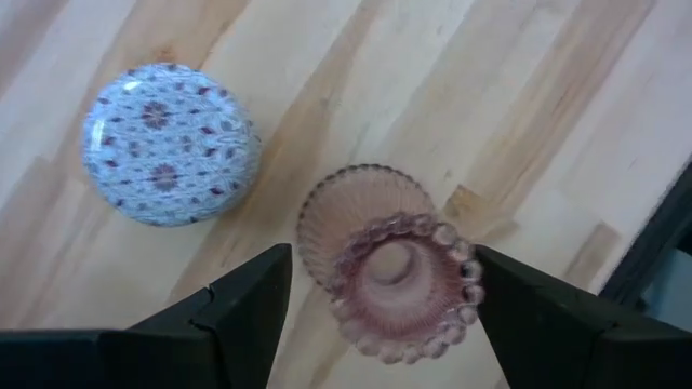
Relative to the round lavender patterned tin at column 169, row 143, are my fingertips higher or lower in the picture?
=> lower
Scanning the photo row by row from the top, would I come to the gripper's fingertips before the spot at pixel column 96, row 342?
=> yes
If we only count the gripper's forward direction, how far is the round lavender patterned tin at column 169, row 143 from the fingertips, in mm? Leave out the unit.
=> 30
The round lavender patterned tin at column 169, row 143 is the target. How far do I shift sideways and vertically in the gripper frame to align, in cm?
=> left: 7.6, up: 3.1
